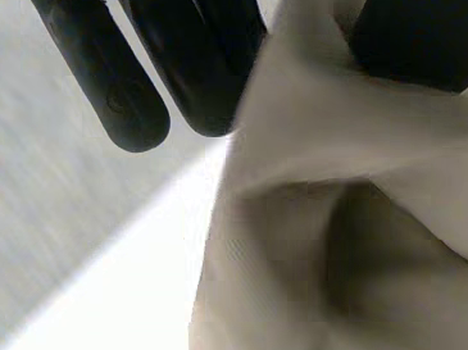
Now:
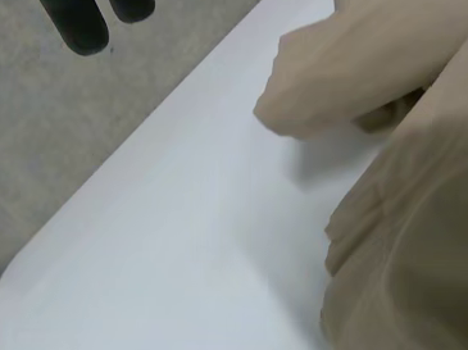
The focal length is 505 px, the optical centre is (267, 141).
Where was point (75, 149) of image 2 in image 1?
[32, 273]
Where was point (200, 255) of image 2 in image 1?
out of view
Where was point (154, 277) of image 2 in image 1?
out of view
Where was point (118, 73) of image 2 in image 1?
[88, 190]
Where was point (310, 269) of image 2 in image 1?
out of view
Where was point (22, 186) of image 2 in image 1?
out of view
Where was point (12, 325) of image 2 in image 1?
out of view
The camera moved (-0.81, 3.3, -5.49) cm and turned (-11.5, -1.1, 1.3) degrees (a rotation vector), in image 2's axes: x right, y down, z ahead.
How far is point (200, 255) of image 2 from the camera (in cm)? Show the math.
In image 1: out of view, so can't triangulate
Estimated depth ≈ 37.2 cm
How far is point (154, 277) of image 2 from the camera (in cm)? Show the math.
In image 1: out of view, so can't triangulate
Estimated depth ≈ 39.6 cm
